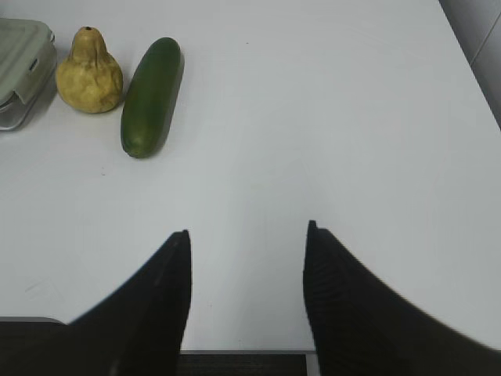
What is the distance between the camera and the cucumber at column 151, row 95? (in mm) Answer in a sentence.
The distance from the camera to the cucumber at column 151, row 95 is 413 mm.
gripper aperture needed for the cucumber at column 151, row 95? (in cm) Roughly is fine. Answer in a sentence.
The cucumber at column 151, row 95 is roughly 6 cm across.
